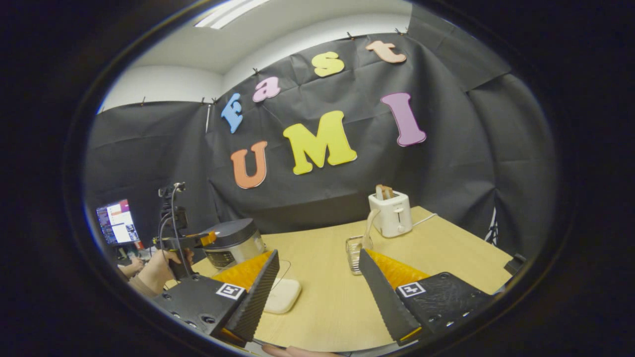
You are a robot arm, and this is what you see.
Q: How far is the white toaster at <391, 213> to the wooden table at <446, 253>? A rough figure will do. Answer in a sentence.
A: They're about 26 cm apart.
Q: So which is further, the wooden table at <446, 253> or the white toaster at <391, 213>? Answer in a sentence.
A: I think the white toaster.
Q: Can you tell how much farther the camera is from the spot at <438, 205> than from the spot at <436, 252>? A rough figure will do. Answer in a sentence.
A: Depth difference is 31 cm.
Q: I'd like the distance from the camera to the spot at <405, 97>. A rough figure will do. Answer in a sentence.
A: The spot at <405, 97> sits about 56 cm away.
